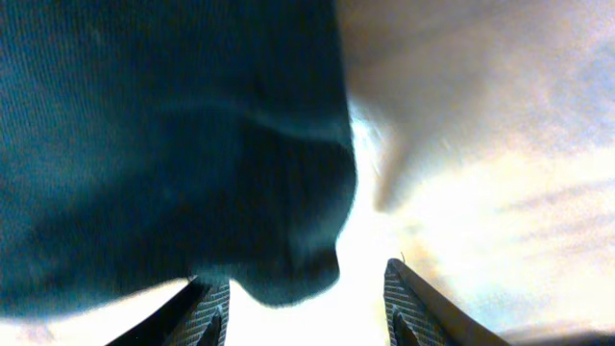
Operator: So is the black fabric @ x=178, y=177 left of the fingers, or right of them? Format: JSON
Robot: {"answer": "left"}
